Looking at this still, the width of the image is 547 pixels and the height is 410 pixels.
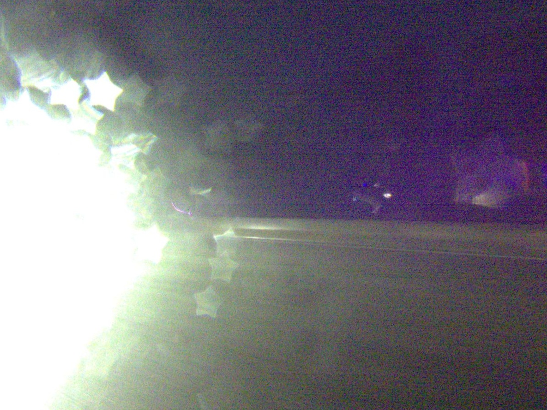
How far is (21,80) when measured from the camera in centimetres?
128

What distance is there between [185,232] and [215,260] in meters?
8.86

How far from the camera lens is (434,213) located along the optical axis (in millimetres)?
13816

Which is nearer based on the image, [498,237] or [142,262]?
[142,262]

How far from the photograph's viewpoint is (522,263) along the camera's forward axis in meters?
11.4

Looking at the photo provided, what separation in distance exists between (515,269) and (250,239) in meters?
9.86

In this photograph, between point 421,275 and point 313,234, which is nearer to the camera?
point 421,275

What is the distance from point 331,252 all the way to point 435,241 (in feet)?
10.3

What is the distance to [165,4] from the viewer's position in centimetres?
132

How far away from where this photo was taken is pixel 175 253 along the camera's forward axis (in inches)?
513

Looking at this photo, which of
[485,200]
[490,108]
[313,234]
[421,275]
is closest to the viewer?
[421,275]

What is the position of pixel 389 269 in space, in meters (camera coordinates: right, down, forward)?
(2.35, 1.29, 9.66)

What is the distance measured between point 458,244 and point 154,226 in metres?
13.6

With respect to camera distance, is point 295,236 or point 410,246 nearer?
point 410,246

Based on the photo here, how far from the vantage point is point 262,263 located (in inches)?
428

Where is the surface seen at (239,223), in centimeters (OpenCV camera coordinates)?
(-136, 71, 1833)

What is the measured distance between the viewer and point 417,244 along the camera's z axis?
1388 cm

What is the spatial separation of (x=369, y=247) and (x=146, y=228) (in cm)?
1177

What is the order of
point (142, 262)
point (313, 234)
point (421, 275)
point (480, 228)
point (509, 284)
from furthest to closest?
point (313, 234) → point (480, 228) → point (142, 262) → point (421, 275) → point (509, 284)

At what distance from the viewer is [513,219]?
1510 centimetres

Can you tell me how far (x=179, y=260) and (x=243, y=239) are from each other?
6.54m

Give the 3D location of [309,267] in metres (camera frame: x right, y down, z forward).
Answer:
(0.77, 1.33, 10.16)

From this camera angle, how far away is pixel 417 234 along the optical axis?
45.8 feet
